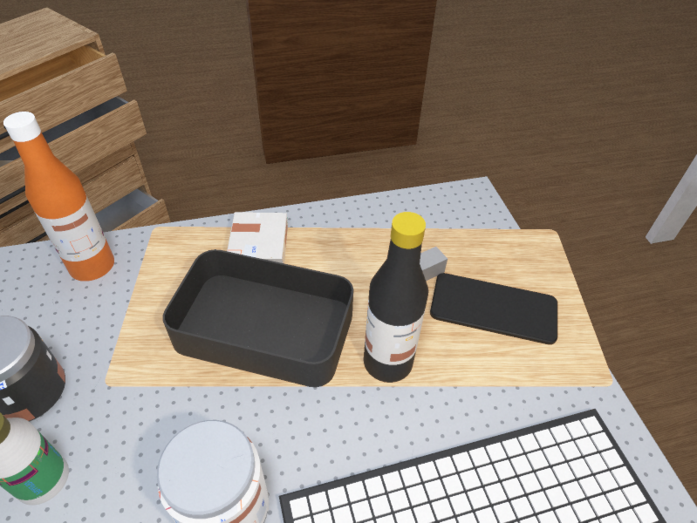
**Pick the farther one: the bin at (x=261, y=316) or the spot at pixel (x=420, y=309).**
The bin at (x=261, y=316).

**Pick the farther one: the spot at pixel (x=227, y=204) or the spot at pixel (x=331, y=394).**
The spot at pixel (x=227, y=204).

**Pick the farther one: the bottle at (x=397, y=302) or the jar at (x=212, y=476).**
The bottle.

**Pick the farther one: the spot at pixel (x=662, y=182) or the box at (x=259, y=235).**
The spot at pixel (x=662, y=182).

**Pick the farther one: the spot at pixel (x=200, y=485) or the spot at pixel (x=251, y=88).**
The spot at pixel (x=251, y=88).

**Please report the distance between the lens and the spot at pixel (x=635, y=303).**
177.4 cm.

